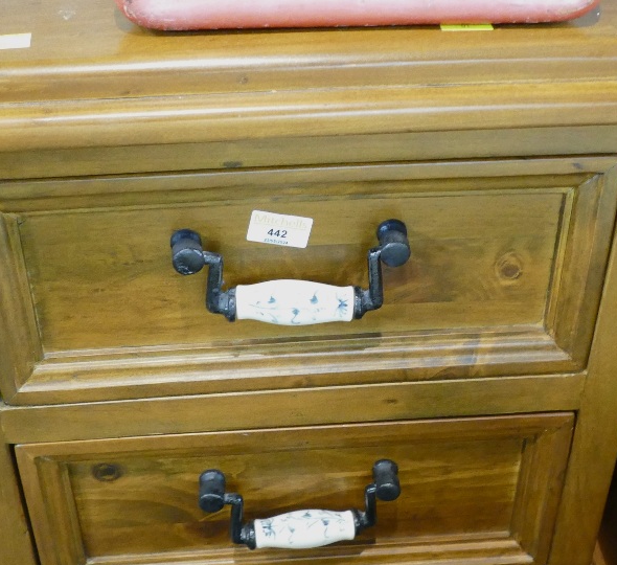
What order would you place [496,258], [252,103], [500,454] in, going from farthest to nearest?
[500,454] → [496,258] → [252,103]

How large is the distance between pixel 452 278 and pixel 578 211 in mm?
92

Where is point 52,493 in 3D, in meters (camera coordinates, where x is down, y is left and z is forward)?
(0.16, 0.20, 0.72)

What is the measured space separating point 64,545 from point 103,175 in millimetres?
339

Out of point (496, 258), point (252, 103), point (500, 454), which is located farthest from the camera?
point (500, 454)

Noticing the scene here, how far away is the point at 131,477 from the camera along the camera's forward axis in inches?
28.8

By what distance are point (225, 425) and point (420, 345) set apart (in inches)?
6.1

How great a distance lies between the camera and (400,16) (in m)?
0.58

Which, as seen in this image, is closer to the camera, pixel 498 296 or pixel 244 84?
pixel 244 84

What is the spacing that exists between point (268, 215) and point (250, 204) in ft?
0.04

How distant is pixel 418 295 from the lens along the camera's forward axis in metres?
0.65

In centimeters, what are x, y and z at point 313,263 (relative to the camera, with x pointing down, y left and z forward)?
(-1, 0, 62)

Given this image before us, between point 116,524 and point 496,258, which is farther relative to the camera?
point 116,524

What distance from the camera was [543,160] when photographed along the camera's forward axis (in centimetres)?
59

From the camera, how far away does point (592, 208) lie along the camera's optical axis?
0.62 meters

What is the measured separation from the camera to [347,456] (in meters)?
0.74

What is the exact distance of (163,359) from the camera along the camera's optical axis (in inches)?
25.8

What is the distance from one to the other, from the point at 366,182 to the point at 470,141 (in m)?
0.07

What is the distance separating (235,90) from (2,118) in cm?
13

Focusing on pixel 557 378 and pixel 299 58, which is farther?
pixel 557 378

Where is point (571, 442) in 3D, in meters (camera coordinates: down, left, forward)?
(0.12, -0.20, 0.74)

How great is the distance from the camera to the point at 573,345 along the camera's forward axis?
68 centimetres

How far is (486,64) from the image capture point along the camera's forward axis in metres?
0.56
